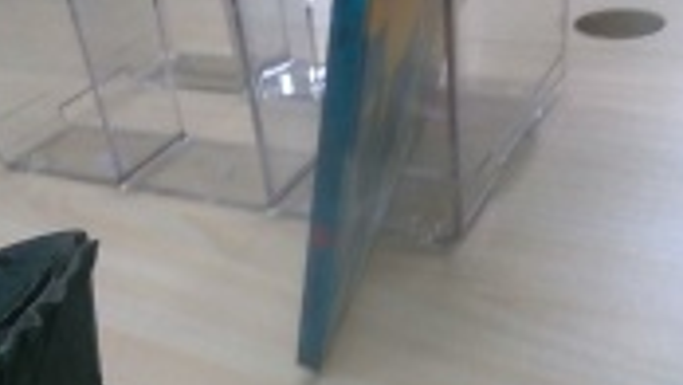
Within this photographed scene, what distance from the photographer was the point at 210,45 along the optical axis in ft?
1.614

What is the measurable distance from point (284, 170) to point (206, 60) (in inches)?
6.18

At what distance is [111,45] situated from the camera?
368 millimetres

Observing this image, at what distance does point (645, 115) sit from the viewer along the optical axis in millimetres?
387

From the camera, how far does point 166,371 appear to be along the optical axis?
27.7 cm

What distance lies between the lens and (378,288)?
0.300 metres

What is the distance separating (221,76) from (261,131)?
0.485 feet

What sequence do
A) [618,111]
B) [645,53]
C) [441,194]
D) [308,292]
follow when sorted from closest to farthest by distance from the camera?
[308,292] < [441,194] < [618,111] < [645,53]

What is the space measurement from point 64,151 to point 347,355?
21.4 centimetres

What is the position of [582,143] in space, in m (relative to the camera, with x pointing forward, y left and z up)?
(0.372, -0.105, 0.021)

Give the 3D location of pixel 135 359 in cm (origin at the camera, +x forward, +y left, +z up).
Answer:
(28.4, 6.9, -5.6)

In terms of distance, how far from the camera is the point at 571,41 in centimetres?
47.3

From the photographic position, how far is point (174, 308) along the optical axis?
30.6 centimetres

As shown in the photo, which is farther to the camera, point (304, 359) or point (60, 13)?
point (60, 13)

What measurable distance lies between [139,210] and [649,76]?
253mm

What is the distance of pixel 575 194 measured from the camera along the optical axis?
1.107 feet

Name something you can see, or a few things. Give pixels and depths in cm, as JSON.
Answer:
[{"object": "book", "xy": [374, 41], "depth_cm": 21.1}]

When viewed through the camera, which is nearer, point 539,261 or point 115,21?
point 539,261
